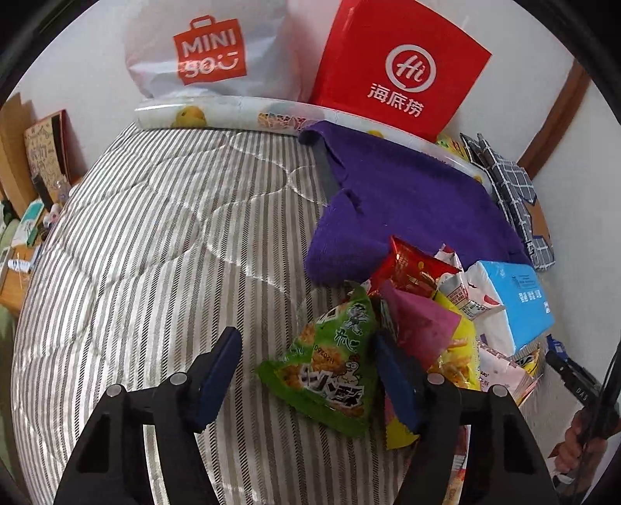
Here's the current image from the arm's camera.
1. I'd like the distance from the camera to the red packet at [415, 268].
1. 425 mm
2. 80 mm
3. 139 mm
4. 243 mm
3
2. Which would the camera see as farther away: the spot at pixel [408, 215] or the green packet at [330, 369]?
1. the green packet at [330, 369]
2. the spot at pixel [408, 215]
2
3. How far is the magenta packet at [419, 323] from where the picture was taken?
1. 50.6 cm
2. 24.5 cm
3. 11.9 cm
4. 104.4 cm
3
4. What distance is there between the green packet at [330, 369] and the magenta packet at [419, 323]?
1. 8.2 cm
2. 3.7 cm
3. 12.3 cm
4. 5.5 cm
4
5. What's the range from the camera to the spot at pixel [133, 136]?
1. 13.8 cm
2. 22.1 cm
2
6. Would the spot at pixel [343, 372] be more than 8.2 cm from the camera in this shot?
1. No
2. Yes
2
